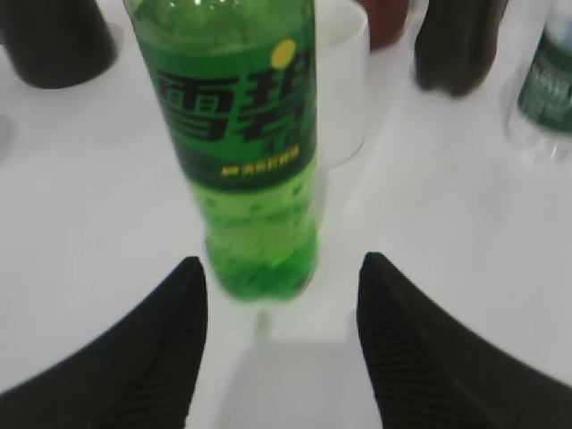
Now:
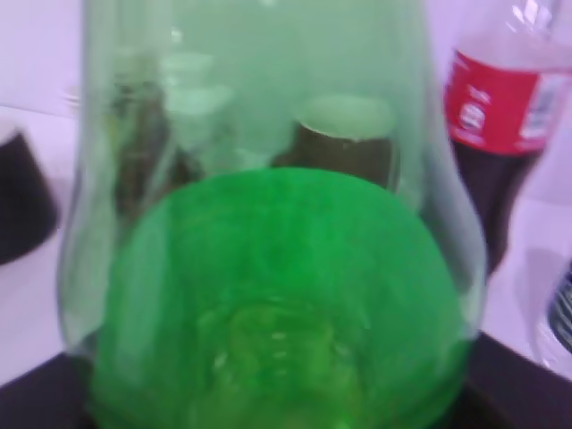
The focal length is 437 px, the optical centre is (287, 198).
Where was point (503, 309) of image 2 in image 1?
[486, 108]
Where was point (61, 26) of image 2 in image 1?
out of view
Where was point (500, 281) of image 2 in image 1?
[488, 90]
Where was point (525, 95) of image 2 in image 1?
out of view
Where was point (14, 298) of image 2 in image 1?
[88, 104]
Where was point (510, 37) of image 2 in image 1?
out of view
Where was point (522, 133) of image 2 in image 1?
out of view
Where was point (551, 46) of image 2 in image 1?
out of view
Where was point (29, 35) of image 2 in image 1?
out of view
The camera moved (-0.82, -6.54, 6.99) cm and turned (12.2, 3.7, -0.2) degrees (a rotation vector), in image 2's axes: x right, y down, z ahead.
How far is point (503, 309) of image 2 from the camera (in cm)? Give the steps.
Same point in image 1: (486, 108)
Lens distortion: small
With the camera's turn undone = (486, 108) rotated by (-12.2, -3.7, 0.2) degrees = (449, 204)
Disparity in y = 204 − 309 = -105 px
Pixels from centre = 204 − 198 = 6 px
Depth = (focal length × move down − pixels from centre × move ahead) / disparity = (437 × (-6.54) − 6 × 6.99) / (-105) = (-2857.98 − 41.94) / (-105) = -2899.92 / (-105) = 27.6 cm
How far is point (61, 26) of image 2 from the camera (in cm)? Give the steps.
Same point in image 1: out of view, so can't triangulate
Depth ≈ 48.2 cm
